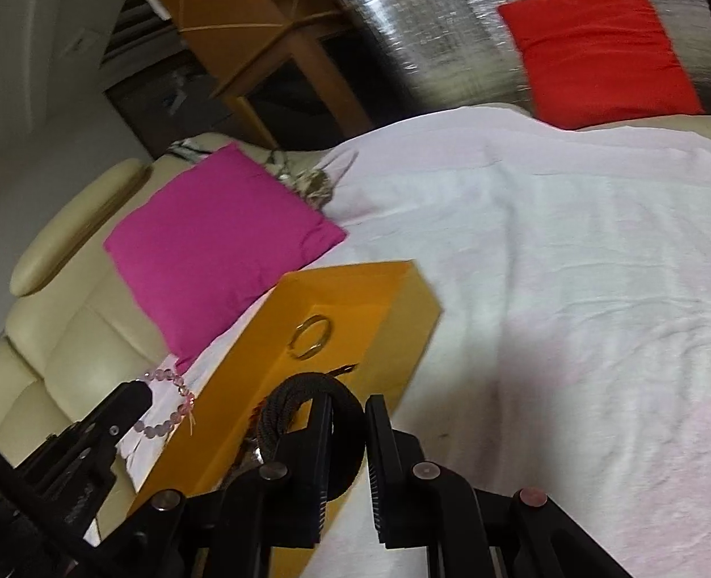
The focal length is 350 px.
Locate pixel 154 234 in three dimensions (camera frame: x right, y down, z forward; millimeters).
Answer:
(-382, -109, 579)

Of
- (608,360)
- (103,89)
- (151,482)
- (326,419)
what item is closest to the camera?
(326,419)

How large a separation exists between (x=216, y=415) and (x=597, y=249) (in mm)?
434

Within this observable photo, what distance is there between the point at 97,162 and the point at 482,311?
181.80 inches

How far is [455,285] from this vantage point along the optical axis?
0.347m

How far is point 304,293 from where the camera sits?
43.9cm

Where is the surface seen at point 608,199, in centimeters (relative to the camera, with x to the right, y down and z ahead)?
(28.2, -10.5, 30.5)

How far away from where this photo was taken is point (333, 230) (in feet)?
2.005

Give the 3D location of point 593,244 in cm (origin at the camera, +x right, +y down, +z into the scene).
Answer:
(22.8, -4.6, 27.5)

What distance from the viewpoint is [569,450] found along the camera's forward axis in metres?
0.168

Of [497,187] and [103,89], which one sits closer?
[497,187]

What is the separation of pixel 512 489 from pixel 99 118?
16.300 ft

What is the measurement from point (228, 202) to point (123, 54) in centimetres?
459.4

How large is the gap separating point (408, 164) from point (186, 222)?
16.47 inches

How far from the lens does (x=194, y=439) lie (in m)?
0.332

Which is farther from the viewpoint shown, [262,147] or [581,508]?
[262,147]

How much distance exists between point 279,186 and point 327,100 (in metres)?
0.413

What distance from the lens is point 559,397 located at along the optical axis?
0.654 feet

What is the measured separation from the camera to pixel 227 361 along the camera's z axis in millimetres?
369

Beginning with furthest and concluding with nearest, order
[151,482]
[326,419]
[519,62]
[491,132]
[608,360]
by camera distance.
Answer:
[519,62] > [491,132] > [151,482] > [608,360] > [326,419]

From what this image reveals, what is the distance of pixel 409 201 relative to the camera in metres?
0.584

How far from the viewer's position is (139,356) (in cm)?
58.7

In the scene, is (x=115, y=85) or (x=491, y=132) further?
(x=115, y=85)
